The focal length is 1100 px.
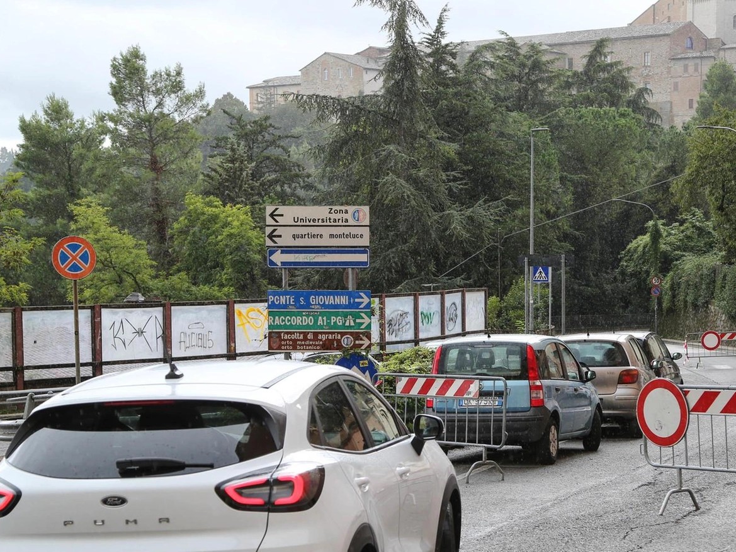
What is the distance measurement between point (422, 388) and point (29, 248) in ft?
62.2

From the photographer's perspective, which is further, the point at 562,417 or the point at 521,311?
the point at 521,311

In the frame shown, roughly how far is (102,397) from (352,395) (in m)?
1.46

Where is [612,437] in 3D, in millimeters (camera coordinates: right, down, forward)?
(3685, 2435, 16444)

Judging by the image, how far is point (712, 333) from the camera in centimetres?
3769

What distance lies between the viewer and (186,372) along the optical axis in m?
5.01

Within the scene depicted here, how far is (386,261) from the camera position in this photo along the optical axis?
165 feet

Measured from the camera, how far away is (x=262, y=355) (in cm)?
2550

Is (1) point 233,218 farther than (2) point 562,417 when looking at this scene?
Yes

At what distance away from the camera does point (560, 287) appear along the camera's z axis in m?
72.2

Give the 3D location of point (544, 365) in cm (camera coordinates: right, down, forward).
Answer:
(205, 104, 1272)

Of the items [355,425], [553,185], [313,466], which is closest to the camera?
[313,466]

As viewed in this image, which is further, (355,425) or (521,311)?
(521,311)

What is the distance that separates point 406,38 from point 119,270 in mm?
23406

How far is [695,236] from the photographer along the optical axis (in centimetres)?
7310

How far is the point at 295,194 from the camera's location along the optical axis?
75.1m

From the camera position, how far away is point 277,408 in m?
4.51

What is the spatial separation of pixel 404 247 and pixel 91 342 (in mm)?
27855

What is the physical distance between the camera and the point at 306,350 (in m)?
14.9

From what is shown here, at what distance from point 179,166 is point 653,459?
68543 mm

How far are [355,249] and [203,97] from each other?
6704 cm

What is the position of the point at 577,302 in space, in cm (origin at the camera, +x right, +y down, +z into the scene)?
(1471, 186, 7671)

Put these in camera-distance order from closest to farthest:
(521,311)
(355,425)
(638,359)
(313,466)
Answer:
1. (313,466)
2. (355,425)
3. (638,359)
4. (521,311)
